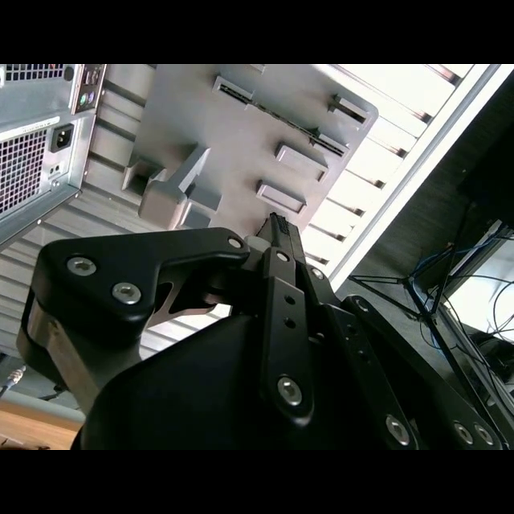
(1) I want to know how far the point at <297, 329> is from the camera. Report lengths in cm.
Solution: 8.6 centimetres.
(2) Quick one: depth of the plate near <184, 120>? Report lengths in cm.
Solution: 33.1 centimetres.
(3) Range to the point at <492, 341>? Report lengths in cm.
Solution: 150.4 centimetres.
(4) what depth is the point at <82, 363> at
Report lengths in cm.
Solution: 6.9 centimetres.
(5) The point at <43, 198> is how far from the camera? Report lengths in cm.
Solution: 32.5 centimetres.
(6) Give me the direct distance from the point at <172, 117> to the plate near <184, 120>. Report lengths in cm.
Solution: 1.4 centimetres.
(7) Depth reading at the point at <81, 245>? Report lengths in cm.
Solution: 8.2 centimetres.
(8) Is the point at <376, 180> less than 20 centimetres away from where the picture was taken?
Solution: No.
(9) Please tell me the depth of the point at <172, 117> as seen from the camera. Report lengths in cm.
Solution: 33.1 centimetres.
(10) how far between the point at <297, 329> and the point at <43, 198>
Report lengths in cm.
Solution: 34.1 centimetres.
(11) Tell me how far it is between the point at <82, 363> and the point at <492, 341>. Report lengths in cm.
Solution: 189.2 centimetres.
